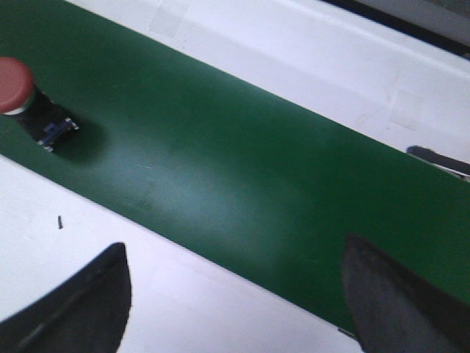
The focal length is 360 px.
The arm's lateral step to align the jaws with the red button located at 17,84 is 13.5 cm left.
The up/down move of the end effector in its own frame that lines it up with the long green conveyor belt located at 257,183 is 4.3 cm down.
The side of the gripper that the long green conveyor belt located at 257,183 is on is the right.
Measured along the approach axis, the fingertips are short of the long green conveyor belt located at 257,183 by 17.1 cm.
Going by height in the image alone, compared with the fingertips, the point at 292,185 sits higher.
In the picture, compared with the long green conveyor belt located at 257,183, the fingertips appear lower.
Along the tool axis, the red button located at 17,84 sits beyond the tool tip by 12.6 cm.
